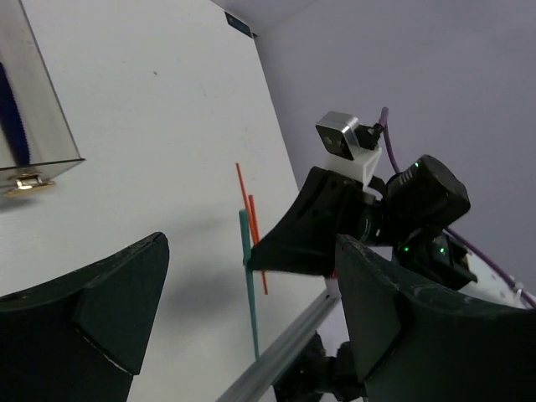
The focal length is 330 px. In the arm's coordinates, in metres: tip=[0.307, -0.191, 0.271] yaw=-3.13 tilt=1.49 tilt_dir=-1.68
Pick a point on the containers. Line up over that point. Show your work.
Containers: pixel (50, 117)
Going straight down, the gripper lands at: (2, 310)
Error right in the image ~ -0.039 m (measured parallel to the ground, though from here the point appears right of the landing spot)
Error up in the image ~ 0.168 m
Image right, in the arm's axes = (cos(yaw), sin(yaw)) = (cos(-3.13), sin(-3.13)) = (-1.000, -0.012)
Image up, in the arm's axes = (-sin(yaw), cos(yaw)) = (0.012, -1.000)
Move = error right * image right + error up * image up = -0.039 * (-1.000, -0.012) + 0.168 * (0.012, -1.000) = (0.041, -0.168) m
Target = tip + move = (0.307, -0.191) + (0.041, -0.168) = (0.348, -0.359) m
Length of the move = sqrt(0.041**2 + (-0.168)**2) = 0.173 m
Lined up to begin with (within 0.02 m)? 0.173 >= 0.02, so no
